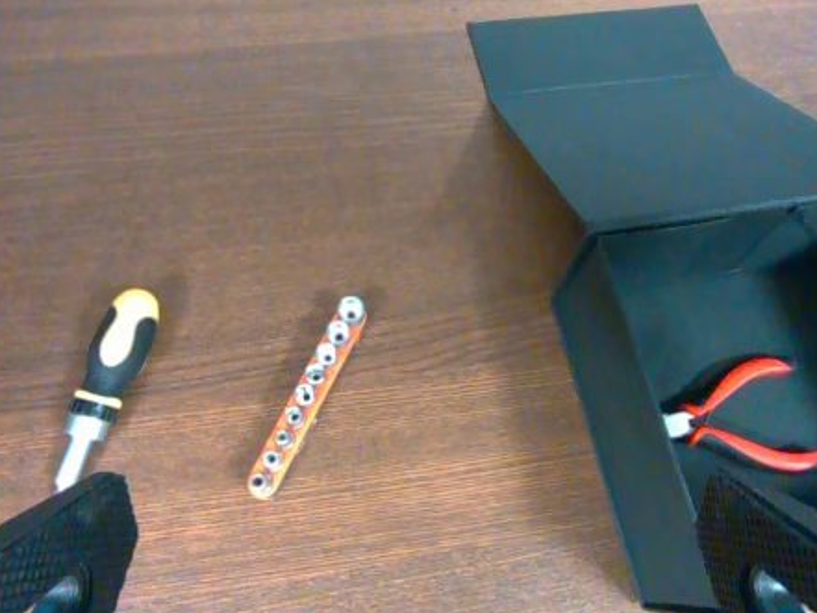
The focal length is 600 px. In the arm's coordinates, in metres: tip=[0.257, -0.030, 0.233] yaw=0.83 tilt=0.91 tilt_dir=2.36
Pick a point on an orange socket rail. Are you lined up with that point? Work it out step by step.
Orange socket rail: pixel (341, 334)
Going straight down, the gripper lands at: (394, 559)
Gap right in the image ~ -0.032 m
Gap up in the image ~ 0.117 m
Image right, in the arm's axes = (cos(yaw), sin(yaw)) = (cos(0.83), sin(0.83)) = (0.675, 0.738)
Image up, in the arm's axes = (-sin(yaw), cos(yaw)) = (-0.738, 0.675)
Move = gap right * image right + gap up * image up = -0.032 * (0.675, 0.738) + 0.117 * (-0.738, 0.675) = (-0.108, 0.055) m
Goal = tip + move = (0.257, -0.030) + (-0.108, 0.055) = (0.149, 0.025) m
Length of the move = sqrt((-0.108)**2 + 0.055**2) = 0.121 m
Lined up (within 0.02 m)? 0.121 >= 0.02, so no
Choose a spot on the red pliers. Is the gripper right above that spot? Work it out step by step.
Red pliers: pixel (684, 421)
Going straight down, the gripper lands at: (394, 559)
Gap right in the image ~ 0.164 m
Gap up in the image ~ 0.073 m
Image right, in the arm's axes = (cos(yaw), sin(yaw)) = (cos(0.83), sin(0.83)) = (0.675, 0.738)
Image up, in the arm's axes = (-sin(yaw), cos(yaw)) = (-0.738, 0.675)
Move = gap right * image right + gap up * image up = 0.164 * (0.675, 0.738) + 0.073 * (-0.738, 0.675) = (0.057, 0.170) m
Goal = tip + move = (0.257, -0.030) + (0.057, 0.170) = (0.314, 0.140) m
Length of the move = sqrt(0.057**2 + 0.170**2) = 0.179 m
Lined up (within 0.02 m)? 0.179 >= 0.02, so no
